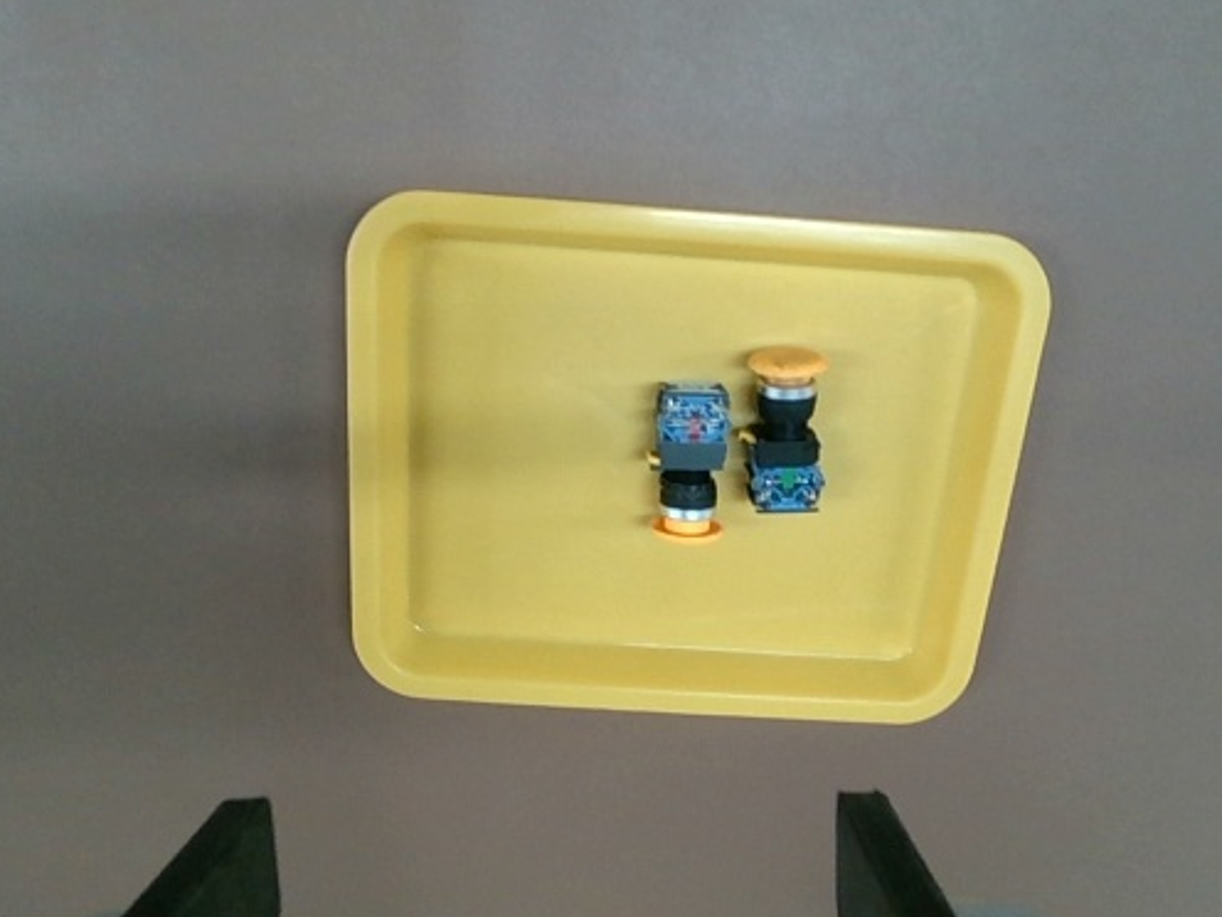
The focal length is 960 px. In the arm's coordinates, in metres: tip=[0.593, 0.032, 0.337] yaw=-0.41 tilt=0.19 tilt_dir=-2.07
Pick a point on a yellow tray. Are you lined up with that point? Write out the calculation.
Yellow tray: pixel (518, 324)
Where the gripper would land: (602, 375)
Error right in the image ≈ -0.042 m
Error up in the image ≈ 0.026 m
Image right, in the arm's axes = (cos(yaw), sin(yaw)) = (cos(-0.41), sin(-0.41)) = (0.917, -0.399)
Image up, in the arm's axes = (-sin(yaw), cos(yaw)) = (0.399, 0.917)
Move = error right × image right + error up × image up = -0.042 × (0.917, -0.399) + 0.026 × (0.399, 0.917) = (-0.028, 0.041) m
Goal = tip + move = (0.593, 0.032) + (-0.028, 0.041) = (0.565, 0.073) m
Distance to move = √((-0.028)² + 0.041²) = 0.050 m
Lined up (within 0.02 m)? 0.050 ≥ 0.02, so no
